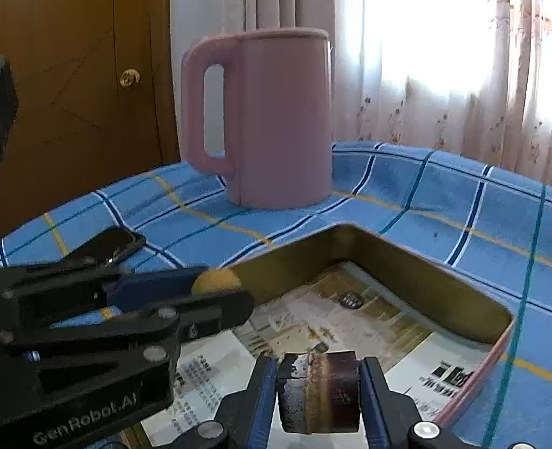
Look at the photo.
Between the point at (347, 427) and the point at (204, 279), the one that comes first in depth is the point at (347, 427).
Measured in 3D, the distance from the point at (204, 279) to the point at (55, 389) is 10.0 cm.
The camera is separated from the point at (120, 236) by 34.3 cm.
From the viewpoint of this photo, the point at (358, 190) is 42.3 cm away.
